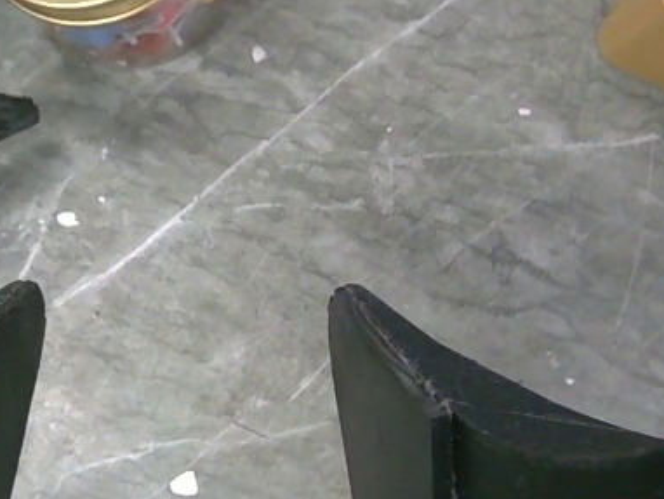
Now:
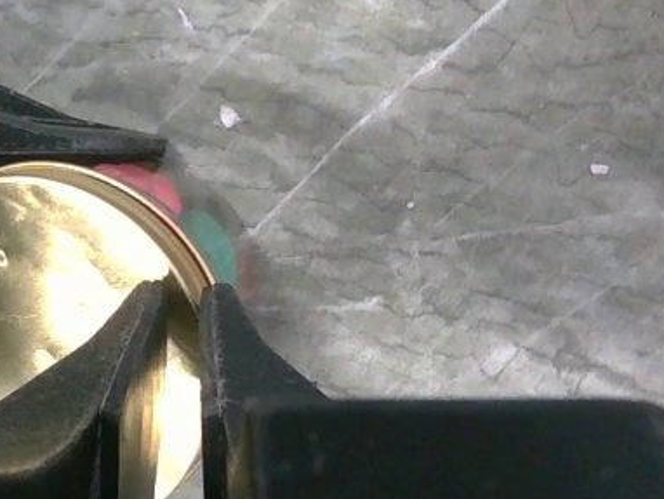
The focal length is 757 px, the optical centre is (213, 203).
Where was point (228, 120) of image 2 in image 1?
[258, 57]
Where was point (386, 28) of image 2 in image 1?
[379, 2]
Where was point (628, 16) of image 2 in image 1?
[543, 9]
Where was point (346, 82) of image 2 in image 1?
[348, 36]
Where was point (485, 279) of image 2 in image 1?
[441, 189]
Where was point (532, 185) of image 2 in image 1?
[477, 120]
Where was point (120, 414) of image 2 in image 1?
on the gripper
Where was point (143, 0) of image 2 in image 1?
out of view
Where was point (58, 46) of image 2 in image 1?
out of view
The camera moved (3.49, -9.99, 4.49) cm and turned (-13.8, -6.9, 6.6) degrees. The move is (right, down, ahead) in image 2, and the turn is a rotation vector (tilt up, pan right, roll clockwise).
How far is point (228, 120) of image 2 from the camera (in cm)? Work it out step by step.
Same point in image 1: (258, 57)
Lens distortion: small
Corrected for the turn = (258, 57) rotated by (13.8, 6.9, -6.6) degrees = (328, -159)
Parallax in y = -159 - 120 = -279 px
Pixels from centre = -159 - 203 = -362 px
Depth = (focal length * move down - pixels from centre * move ahead) / parallax = (757 * (-9.99) - (-362) * 4.49) / (-279) = (-7562.43 - (-1625.38)) / (-279) = -5937.05 / (-279) = 21.3 cm
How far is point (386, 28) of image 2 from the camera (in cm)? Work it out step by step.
Same point in image 1: (379, 2)
Lens distortion: small
Corrected for the turn = (379, 2) rotated by (13.8, 6.9, -6.6) degrees = (462, -249)
Parallax in y = -249 - 28 = -277 px
Pixels from centre = -249 - 203 = -452 px
Depth = (focal length * move down - pixels from centre * move ahead) / parallax = (757 * (-9.99) - (-452) * 4.49) / (-277) = (-7562.43 - (-2029.48)) / (-277) = -5532.95 / (-277) = 20.0 cm
